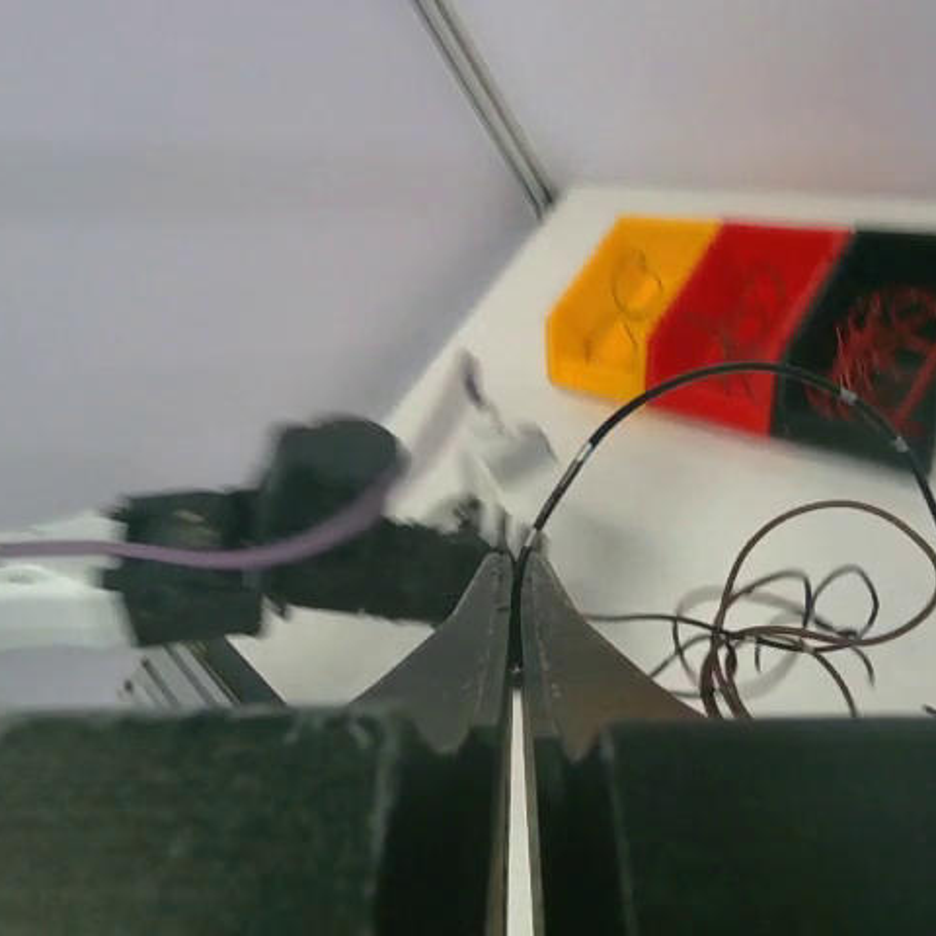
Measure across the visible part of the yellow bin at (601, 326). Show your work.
Real size ≈ 18.4 cm
Edge pixels: (578, 390), (659, 219)
Apparent size = √((659 - 578)² + (390 - 219)²) = 189 px
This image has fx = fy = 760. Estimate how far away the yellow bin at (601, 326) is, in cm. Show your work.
Distance = focal length × real size / apparent size = 760 × 18.4 / 189 = 74.0 cm
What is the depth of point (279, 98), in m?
0.78
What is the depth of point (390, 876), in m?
0.03
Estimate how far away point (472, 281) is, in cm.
102.1
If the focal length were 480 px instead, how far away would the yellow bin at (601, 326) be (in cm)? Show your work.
Distance = focal length × real size / apparent size = 480 × 18.4 / 189 = 46.7 cm
